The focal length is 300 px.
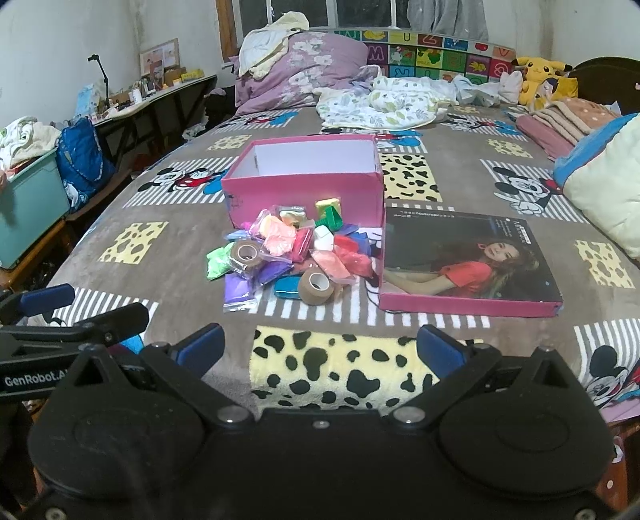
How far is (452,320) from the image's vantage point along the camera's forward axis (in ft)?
1.21

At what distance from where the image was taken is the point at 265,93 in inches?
51.72

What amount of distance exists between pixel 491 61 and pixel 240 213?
6.366 ft

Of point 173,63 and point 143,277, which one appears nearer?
point 143,277

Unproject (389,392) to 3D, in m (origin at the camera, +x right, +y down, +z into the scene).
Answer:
(0.078, 0.155, 0.313)

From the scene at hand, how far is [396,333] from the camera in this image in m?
0.36

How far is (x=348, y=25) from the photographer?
1.48m

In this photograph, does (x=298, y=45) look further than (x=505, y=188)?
Yes

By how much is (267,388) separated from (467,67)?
6.795 feet

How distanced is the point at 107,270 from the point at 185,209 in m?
0.23

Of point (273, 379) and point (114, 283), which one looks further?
point (114, 283)

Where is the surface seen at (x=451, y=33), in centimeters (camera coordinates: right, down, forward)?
(80.0, -139.1, 131.8)

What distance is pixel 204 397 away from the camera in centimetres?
6.1

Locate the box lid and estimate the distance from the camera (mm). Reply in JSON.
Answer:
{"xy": [468, 264], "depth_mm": 400}

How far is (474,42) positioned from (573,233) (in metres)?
1.61

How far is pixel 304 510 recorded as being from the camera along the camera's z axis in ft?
0.11

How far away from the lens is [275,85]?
129.3 cm

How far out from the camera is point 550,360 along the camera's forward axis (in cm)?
6.7
